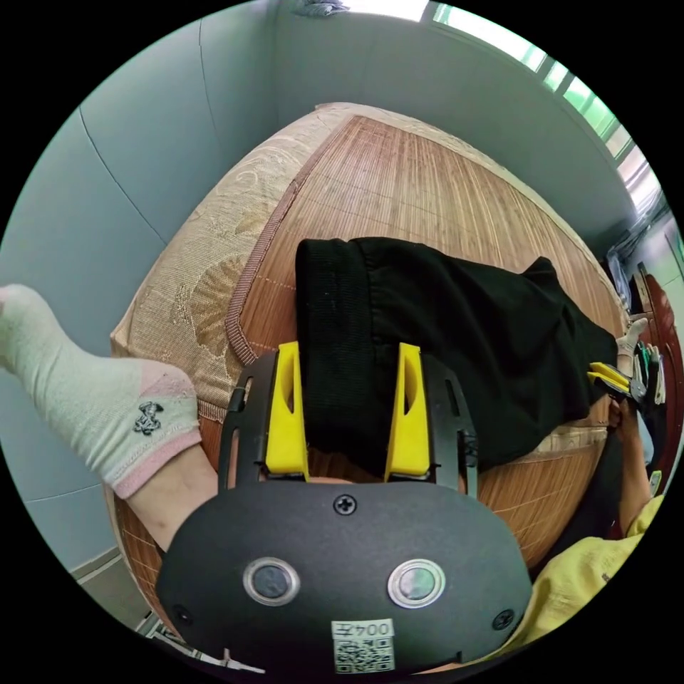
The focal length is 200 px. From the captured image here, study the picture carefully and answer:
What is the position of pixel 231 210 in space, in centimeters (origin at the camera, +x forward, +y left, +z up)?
(20.5, 15.0, 18.3)

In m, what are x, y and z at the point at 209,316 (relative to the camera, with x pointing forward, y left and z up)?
(0.188, 0.146, 0.034)

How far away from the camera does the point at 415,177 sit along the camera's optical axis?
31.2 cm

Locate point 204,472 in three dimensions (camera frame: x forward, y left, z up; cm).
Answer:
(13.6, 12.8, -11.3)

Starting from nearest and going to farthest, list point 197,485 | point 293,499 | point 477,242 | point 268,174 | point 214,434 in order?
point 293,499 < point 197,485 < point 214,434 < point 268,174 < point 477,242

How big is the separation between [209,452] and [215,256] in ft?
0.729

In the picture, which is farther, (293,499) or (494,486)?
(494,486)

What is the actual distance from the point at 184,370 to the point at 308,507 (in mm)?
213

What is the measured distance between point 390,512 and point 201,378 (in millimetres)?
217

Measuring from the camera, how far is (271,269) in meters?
0.208

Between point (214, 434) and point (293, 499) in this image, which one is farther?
point (214, 434)

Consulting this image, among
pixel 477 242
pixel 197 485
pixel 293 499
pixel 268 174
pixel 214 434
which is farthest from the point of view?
pixel 477 242

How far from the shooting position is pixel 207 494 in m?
0.119

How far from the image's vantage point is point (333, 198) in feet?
0.831

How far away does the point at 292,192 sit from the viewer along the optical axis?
0.771 ft

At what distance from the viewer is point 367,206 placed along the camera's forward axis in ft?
0.866

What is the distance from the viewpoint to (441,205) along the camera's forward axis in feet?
0.991

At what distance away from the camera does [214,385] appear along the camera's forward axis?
7.27 inches

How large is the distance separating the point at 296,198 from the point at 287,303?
0.551 feet

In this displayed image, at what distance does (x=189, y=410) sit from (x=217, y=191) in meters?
0.298

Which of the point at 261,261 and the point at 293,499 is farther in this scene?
the point at 261,261

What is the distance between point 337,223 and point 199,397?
0.905ft

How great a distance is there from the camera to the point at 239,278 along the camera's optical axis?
19.7 centimetres
